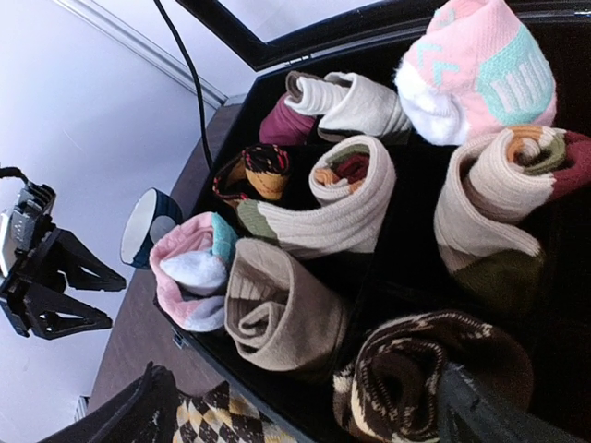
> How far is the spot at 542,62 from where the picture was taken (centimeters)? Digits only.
9.6
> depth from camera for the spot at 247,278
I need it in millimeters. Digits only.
190
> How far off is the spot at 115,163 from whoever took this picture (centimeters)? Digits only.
49.4
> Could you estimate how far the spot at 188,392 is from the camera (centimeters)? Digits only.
28.8
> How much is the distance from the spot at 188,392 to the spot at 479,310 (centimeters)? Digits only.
29.8
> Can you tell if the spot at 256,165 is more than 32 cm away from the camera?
No
